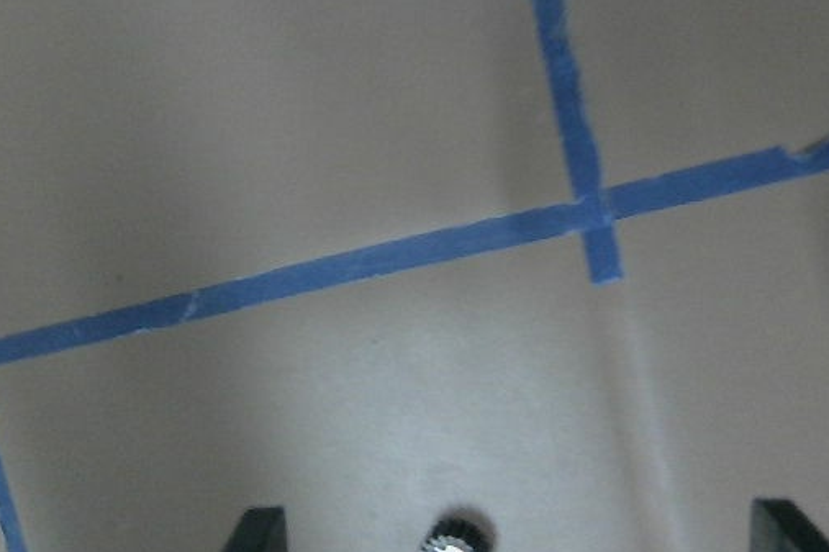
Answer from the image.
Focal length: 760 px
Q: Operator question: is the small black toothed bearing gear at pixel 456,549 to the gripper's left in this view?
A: Yep.
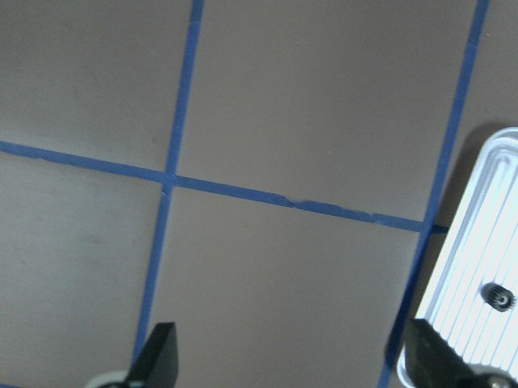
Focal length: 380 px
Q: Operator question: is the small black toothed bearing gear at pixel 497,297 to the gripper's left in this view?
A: Nope.
